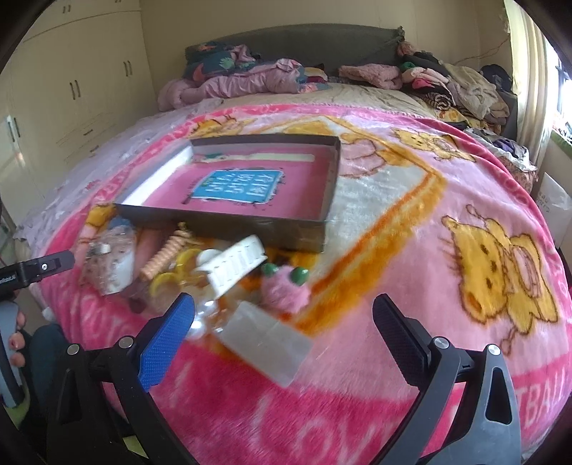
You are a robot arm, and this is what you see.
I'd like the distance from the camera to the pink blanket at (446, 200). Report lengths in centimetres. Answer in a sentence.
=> Relative to the camera, the pink blanket at (446, 200) sits at a depth of 25.1 centimetres.
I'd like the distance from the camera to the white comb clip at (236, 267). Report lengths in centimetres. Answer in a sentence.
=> Relative to the camera, the white comb clip at (236, 267) sits at a depth of 17.6 centimetres.
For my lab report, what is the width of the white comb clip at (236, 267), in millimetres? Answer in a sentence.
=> The true width of the white comb clip at (236, 267) is 27 millimetres.
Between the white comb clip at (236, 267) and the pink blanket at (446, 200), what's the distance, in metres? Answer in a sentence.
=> The white comb clip at (236, 267) and the pink blanket at (446, 200) sit about 0.295 metres from each other.
